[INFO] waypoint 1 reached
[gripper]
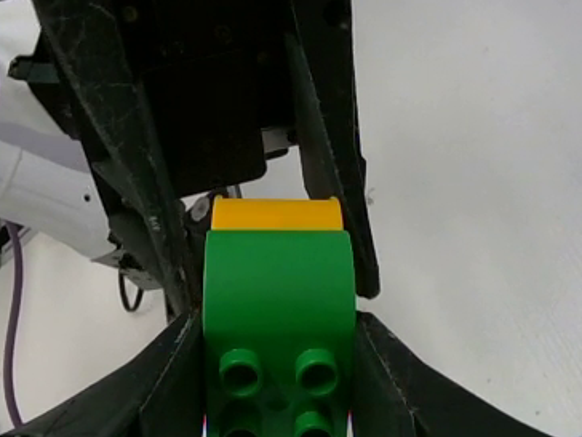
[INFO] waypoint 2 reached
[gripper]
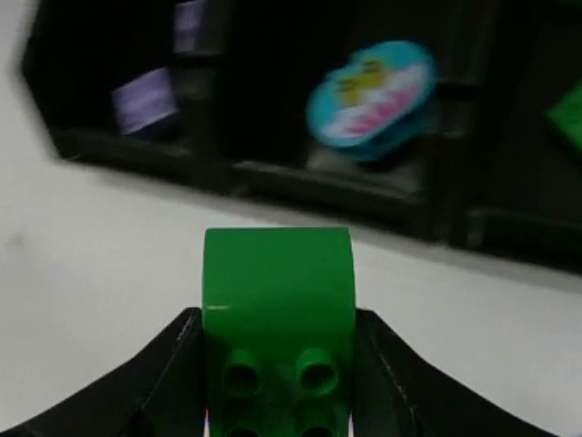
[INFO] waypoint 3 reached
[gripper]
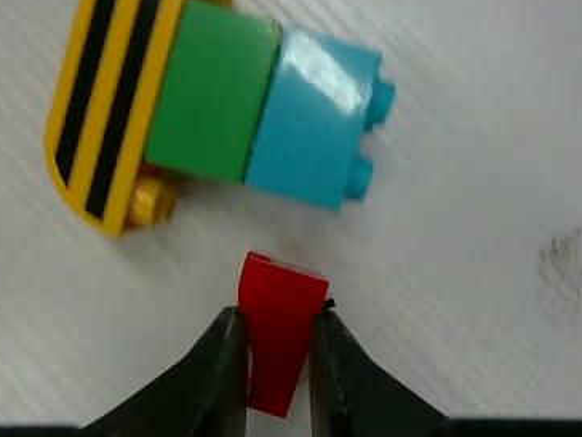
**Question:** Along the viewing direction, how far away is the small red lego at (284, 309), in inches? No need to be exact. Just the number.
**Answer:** 5

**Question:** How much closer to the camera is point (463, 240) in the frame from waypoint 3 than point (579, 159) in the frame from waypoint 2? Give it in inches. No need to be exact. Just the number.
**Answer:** 6

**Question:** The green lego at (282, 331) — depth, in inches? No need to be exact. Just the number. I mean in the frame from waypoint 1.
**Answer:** 5

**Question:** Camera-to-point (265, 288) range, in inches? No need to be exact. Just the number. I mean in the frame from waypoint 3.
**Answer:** 5

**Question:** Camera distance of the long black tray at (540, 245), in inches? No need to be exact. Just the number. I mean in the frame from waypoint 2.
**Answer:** 11

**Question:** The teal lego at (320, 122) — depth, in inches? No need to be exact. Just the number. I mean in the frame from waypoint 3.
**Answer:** 5

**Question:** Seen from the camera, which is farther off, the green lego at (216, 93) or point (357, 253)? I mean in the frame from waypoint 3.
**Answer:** point (357, 253)

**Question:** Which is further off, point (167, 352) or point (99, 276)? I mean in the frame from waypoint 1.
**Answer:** point (99, 276)

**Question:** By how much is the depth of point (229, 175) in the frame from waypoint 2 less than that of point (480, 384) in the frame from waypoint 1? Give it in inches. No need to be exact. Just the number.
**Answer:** 5

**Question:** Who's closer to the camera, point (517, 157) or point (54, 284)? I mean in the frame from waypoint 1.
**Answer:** point (517, 157)

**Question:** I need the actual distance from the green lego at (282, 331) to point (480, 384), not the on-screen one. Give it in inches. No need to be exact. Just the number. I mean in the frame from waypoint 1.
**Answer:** 14

